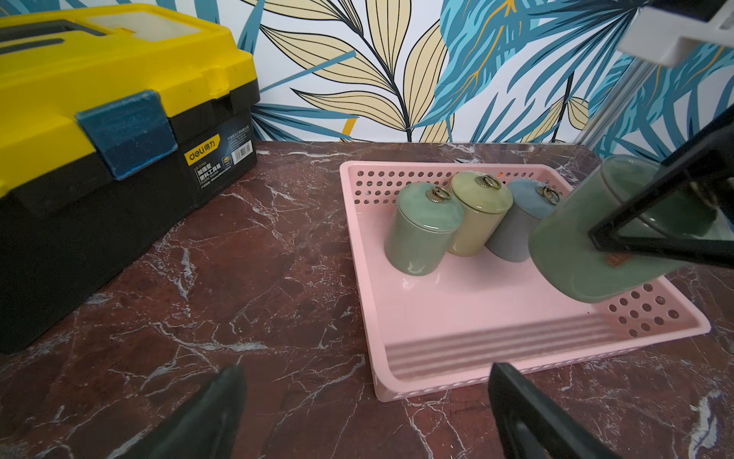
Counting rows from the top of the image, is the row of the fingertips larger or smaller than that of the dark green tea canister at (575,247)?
Larger
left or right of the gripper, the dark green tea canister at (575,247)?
Right
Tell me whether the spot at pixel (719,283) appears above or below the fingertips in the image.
Above
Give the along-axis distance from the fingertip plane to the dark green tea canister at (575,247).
10.7cm
